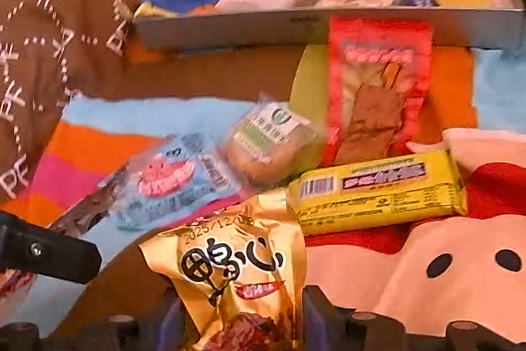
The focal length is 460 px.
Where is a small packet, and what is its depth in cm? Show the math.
Location: (379, 62)
Edge pixels: (329, 90), (425, 96)
Apparent size = √((425 - 329)² + (96 - 90)²) = 96 px
Physical size ≈ 6.9 cm
Distance = focal length × physical size / apparent size = 460 × 6.9 / 96 = 33.1 cm
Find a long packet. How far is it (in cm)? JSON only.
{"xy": [234, 267], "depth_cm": 14.4}
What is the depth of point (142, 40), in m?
0.420
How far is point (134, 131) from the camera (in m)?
0.353
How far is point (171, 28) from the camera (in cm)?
40.2
